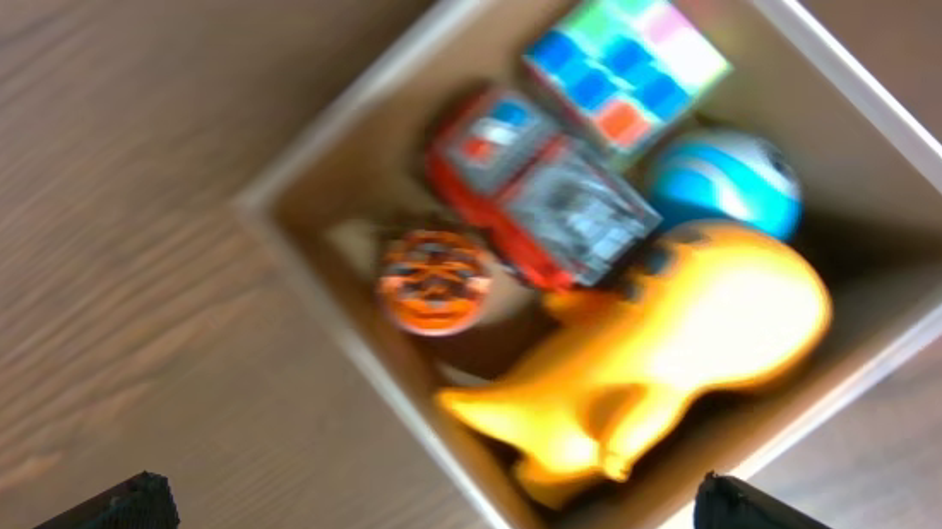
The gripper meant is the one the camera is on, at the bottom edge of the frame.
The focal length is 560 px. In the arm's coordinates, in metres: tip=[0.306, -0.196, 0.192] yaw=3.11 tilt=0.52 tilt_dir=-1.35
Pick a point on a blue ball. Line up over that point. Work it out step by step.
Blue ball: pixel (723, 177)
Going straight down, the gripper lands at: (474, 404)
Gap right in the picture ≈ 0.101 m
Gap up in the picture ≈ 0.094 m
Picture right, in the arm's axes = (cos(yaw), sin(yaw)) = (cos(3.11), sin(3.11)) = (-1.000, 0.032)
Picture up, in the arm's axes = (-sin(yaw), cos(yaw)) = (-0.032, -1.000)
Move = gap right × picture right + gap up × picture up = 0.101 × (-1.000, 0.032) + 0.094 × (-0.032, -1.000) = (-0.104, -0.091) m
New position = tip + move = (0.306, -0.196) + (-0.104, -0.091) = (0.202, -0.287) m
Distance to move = √((-0.104)² + (-0.091)²) = 0.138 m
Lined up to begin with (within 0.02 m)? 0.138 ≥ 0.02, so no
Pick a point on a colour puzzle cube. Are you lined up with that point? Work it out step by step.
Colour puzzle cube: pixel (624, 60)
Going straight down, the gripper lands at: (474, 404)
Gap right in the picture ≈ 0.061 m
Gap up in the picture ≈ 0.143 m
Picture right, in the arm's axes = (cos(yaw), sin(yaw)) = (cos(3.11), sin(3.11)) = (-1.000, 0.032)
Picture up, in the arm's axes = (-sin(yaw), cos(yaw)) = (-0.032, -1.000)
Move = gap right × picture right + gap up × picture up = 0.061 × (-1.000, 0.032) + 0.143 × (-0.032, -1.000) = (-0.066, -0.141) m
New position = tip + move = (0.306, -0.196) + (-0.066, -0.141) = (0.240, -0.337) m
Distance to move = √((-0.066)² + (-0.141)²) = 0.156 m
Lined up (within 0.02 m)? 0.156 ≥ 0.02, so no
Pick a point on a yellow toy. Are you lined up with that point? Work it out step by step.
Yellow toy: pixel (716, 315)
Going straight down, the gripper lands at: (474, 404)
Gap right in the picture ≈ 0.089 m
Gap up in the picture ≈ 0.037 m
Picture right, in the arm's axes = (cos(yaw), sin(yaw)) = (cos(3.11), sin(3.11)) = (-1.000, 0.032)
Picture up, in the arm's axes = (-sin(yaw), cos(yaw)) = (-0.032, -1.000)
Move = gap right × picture right + gap up × picture up = 0.089 × (-1.000, 0.032) + 0.037 × (-0.032, -1.000) = (-0.090, -0.034) m
New position = tip + move = (0.306, -0.196) + (-0.090, -0.034) = (0.216, -0.230) m
Distance to move = √((-0.090)² + (-0.034)²) = 0.096 m
Lined up (within 0.02 m)? 0.096 ≥ 0.02, so no
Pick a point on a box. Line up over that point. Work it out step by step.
Box: pixel (888, 230)
Going straight down, the gripper lands at: (474, 404)
Gap right in the picture ≈ 0.158 m
Gap up in the picture ≈ 0.071 m
Picture right, in the arm's axes = (cos(yaw), sin(yaw)) = (cos(3.11), sin(3.11)) = (-1.000, 0.032)
Picture up, in the arm's axes = (-sin(yaw), cos(yaw)) = (-0.032, -1.000)
Move = gap right × picture right + gap up × picture up = 0.158 × (-1.000, 0.032) + 0.071 × (-0.032, -1.000) = (-0.160, -0.066) m
New position = tip + move = (0.306, -0.196) + (-0.160, -0.066) = (0.146, -0.262) m
Distance to move = √((-0.160)² + (-0.066)²) = 0.173 m
Lined up to begin with (within 0.02 m)? 0.173 ≥ 0.02, so no
